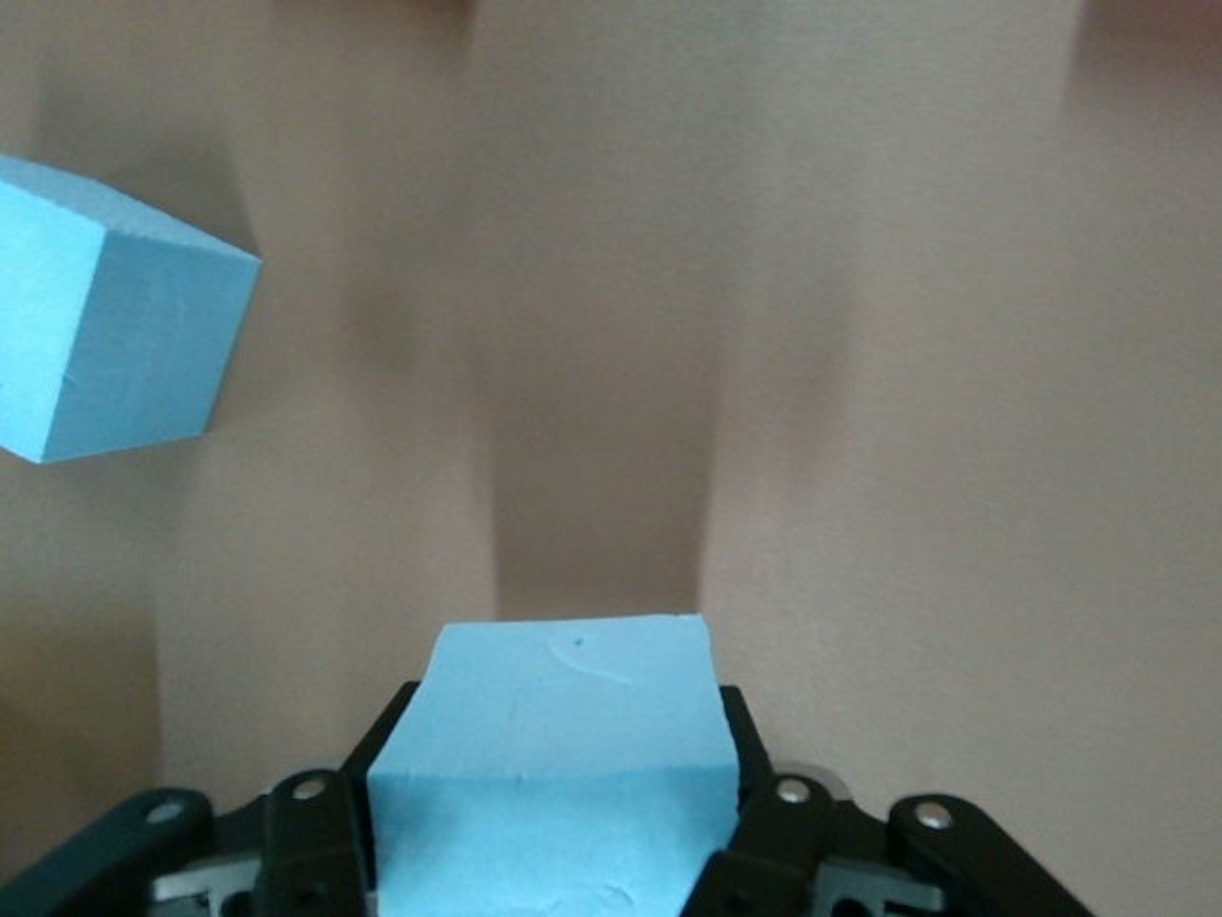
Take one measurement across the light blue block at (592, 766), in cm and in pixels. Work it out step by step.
True span ≈ 5.9 cm
Opposite edges: (375, 766), (737, 766)
Span in the image = 737 - 375 = 362 px
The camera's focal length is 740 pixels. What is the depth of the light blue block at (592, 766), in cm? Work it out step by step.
Distance from the camera = focal length · true span / span in the image = 740 · 5.9 / 362 = 12.1 cm
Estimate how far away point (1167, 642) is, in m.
0.211
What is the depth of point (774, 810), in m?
0.109
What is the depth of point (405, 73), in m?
0.212
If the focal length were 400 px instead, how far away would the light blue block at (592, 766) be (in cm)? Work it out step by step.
Distance from the camera = focal length · true span / span in the image = 400 · 5.9 / 362 = 6.5 cm
